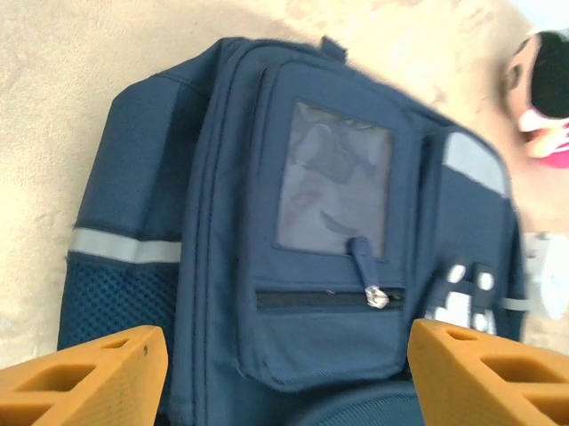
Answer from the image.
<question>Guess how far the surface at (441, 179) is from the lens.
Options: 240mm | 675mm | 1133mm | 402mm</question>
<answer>240mm</answer>
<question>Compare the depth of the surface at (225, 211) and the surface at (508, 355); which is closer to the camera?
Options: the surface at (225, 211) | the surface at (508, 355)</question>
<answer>the surface at (508, 355)</answer>
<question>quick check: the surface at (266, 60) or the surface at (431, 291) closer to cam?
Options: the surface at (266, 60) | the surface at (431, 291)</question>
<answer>the surface at (266, 60)</answer>
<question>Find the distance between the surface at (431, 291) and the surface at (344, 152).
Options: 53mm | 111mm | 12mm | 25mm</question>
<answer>111mm</answer>
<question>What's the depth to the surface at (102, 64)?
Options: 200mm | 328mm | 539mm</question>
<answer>200mm</answer>
